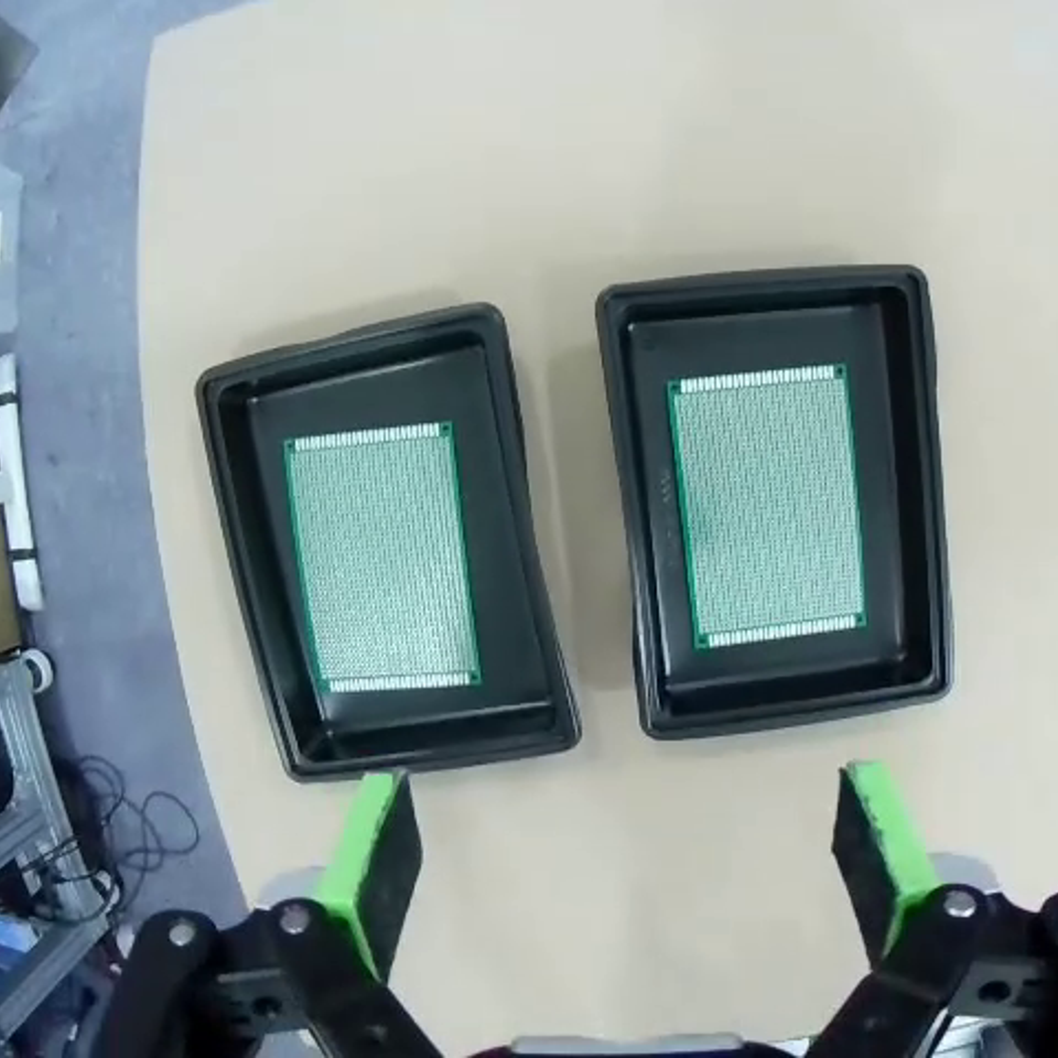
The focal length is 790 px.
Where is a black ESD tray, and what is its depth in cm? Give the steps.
Position in the image: (799, 318)
Edge pixels: (759, 272), (807, 721)
Size in the image = √((807 - 759)² + (721 - 272)²) = 452 px
True size ≈ 19.2 cm
Distance = focal length × true size / size in the image = 790 × 19.2 / 452 = 33.6 cm
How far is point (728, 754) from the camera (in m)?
0.36
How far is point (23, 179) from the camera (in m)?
1.11
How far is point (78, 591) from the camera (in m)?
1.25
